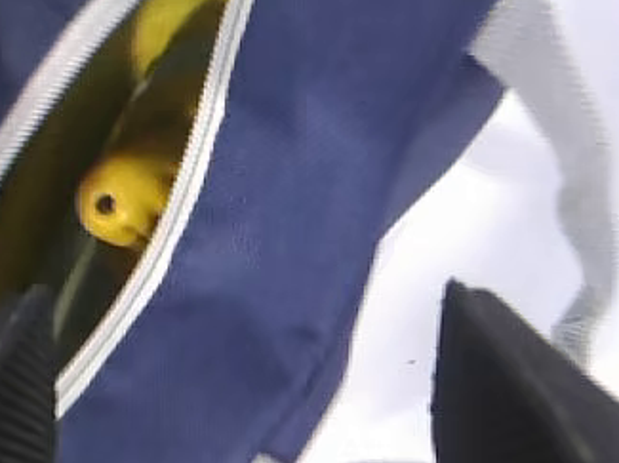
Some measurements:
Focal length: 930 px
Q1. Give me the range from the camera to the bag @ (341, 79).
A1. About 0.179 metres.

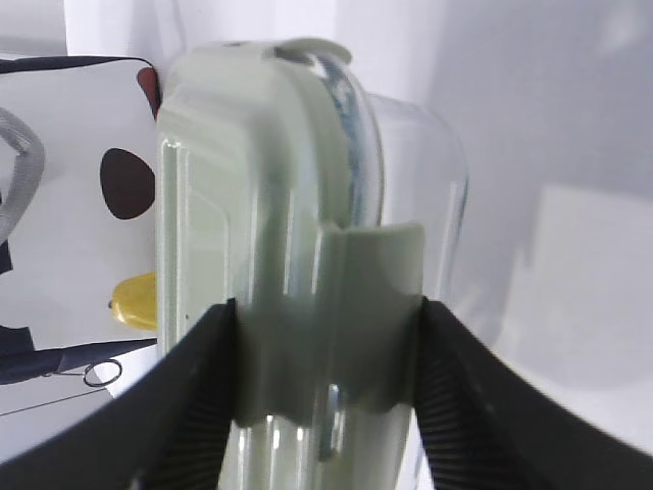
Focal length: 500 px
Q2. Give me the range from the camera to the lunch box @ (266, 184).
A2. About 0.098 metres.

